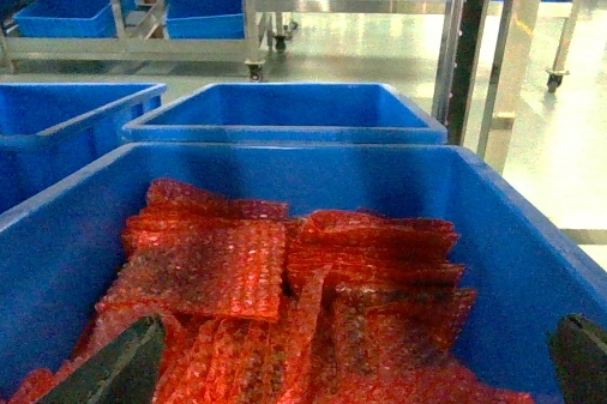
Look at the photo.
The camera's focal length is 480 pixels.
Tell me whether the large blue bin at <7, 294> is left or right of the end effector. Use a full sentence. To line up with the large blue bin at <7, 294>, the gripper must shift left.
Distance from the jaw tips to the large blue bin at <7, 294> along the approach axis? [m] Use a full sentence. Along the gripper's pointing direction, the large blue bin at <7, 294> lies ahead of the fingertips by 0.15 m.
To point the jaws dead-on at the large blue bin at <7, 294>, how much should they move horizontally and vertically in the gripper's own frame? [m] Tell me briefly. You'd move 0.19 m left and 0.11 m down.
